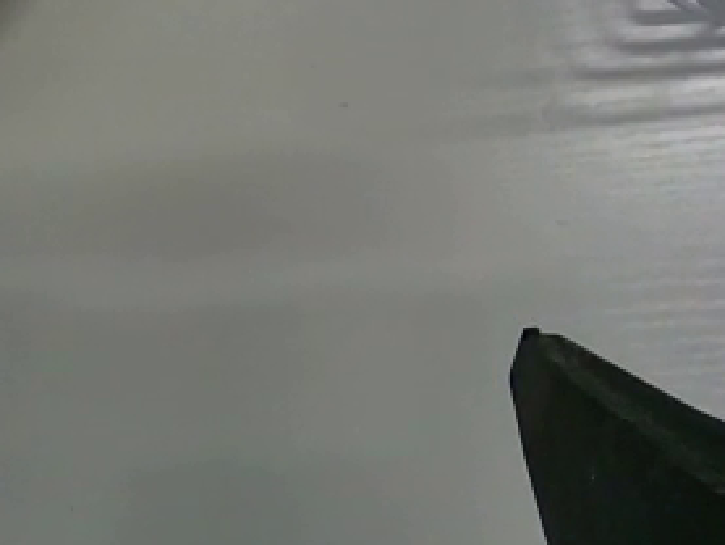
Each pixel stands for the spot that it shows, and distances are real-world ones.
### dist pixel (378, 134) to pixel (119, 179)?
Somewhere around 2.7 inches.

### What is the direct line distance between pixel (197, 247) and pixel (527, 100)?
It comes to 3.6 inches.

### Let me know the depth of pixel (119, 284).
Depth: 10.7 inches.

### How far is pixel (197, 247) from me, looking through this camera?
It's about 10.5 inches away.

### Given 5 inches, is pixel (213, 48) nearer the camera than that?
No.

